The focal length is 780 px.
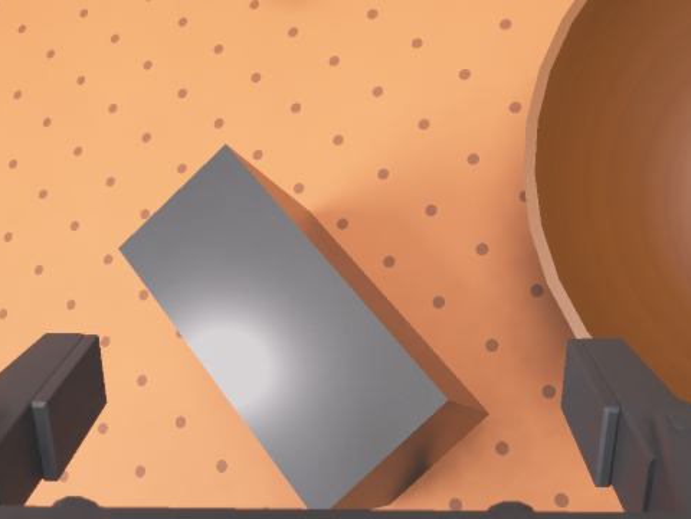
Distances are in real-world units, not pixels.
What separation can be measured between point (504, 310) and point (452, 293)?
18mm

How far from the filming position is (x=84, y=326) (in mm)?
293

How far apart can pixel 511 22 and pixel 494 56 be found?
0.045 ft

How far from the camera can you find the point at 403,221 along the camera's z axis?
26.1 cm

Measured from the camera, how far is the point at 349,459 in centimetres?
18.3

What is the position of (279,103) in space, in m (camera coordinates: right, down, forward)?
(-0.024, -0.058, 0.288)

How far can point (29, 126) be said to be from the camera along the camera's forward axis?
0.325m

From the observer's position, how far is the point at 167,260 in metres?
0.212

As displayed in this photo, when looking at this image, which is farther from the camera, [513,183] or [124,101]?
[124,101]

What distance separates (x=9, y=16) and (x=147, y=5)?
70mm

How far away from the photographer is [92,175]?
12.14 inches

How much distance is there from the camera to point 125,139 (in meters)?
0.307

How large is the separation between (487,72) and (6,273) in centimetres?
20.1

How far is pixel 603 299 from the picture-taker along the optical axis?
0.203 meters

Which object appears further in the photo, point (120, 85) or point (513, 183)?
point (120, 85)

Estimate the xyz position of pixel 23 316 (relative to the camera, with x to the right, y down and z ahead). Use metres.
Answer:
(-0.124, 0.022, 0.303)

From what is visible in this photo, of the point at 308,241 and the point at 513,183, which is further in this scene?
the point at 513,183

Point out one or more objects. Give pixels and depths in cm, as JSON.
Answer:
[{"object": "block", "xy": [300, 339], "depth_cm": 19.4}]
